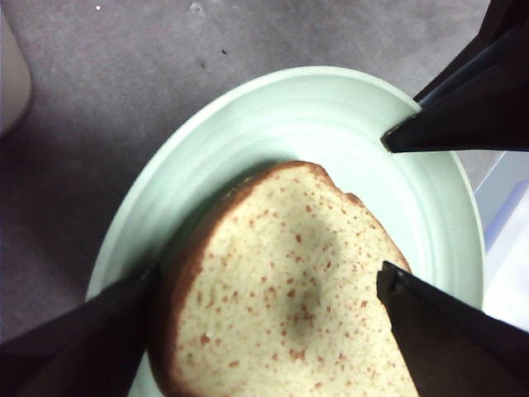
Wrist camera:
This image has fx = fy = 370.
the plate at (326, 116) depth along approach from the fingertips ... 5 centimetres
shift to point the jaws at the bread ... 0 centimetres to the right, then 1 centimetre down
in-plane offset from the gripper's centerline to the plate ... 2 centimetres to the right, then 5 centimetres up
